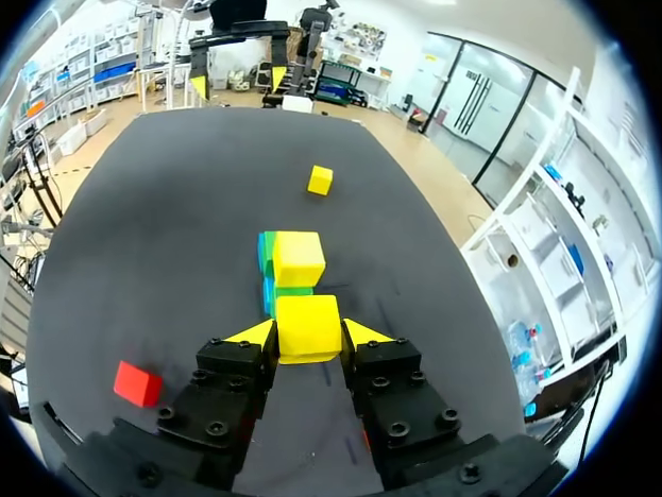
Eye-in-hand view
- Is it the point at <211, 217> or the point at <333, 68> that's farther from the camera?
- the point at <333, 68>
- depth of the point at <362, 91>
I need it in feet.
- 11.8 feet
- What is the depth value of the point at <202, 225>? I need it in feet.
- 0.8 feet
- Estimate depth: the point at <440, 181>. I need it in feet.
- 8.2 feet
